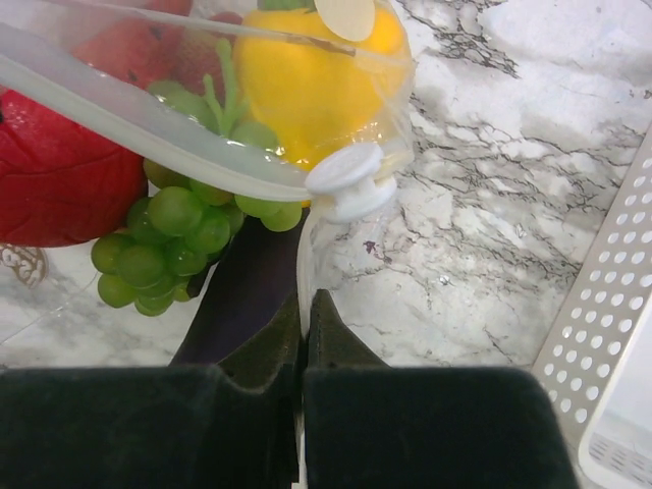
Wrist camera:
Prompt: Pixel [276, 121] and pixel [251, 266]: how much farther off is the second one? Round it.
Response: 4cm.

Prompt: Pixel [601, 163] or pixel [260, 274]: which one is farther away from the camera?
Response: That would be pixel [601, 163].

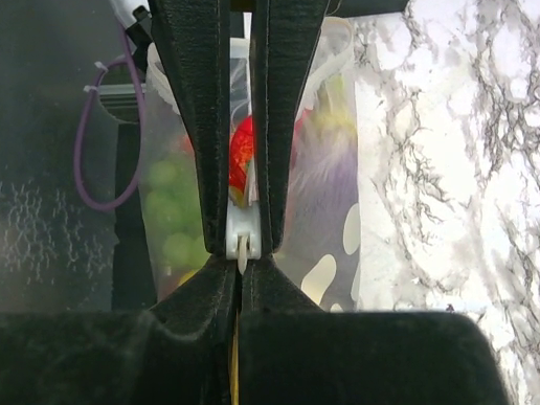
Prompt: Pixel [29, 352] and pixel [293, 63]: how much farther off is the second one? Round it.
Response: 6cm.

Prompt: Pixel [499, 114] or pixel [35, 272]: which one is farther away from the camera?
Response: That would be pixel [499, 114].

